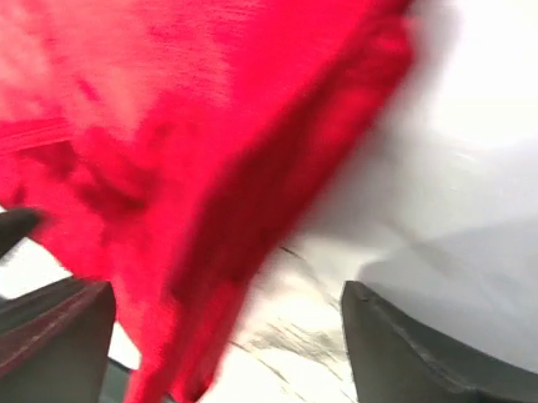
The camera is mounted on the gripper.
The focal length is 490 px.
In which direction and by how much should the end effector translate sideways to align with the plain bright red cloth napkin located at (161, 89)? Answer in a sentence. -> The left-right offset of the plain bright red cloth napkin with respect to the end effector is 2.1 cm left.
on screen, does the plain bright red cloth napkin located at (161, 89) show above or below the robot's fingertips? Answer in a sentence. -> The plain bright red cloth napkin located at (161, 89) appears above the robot's fingertips in the picture.
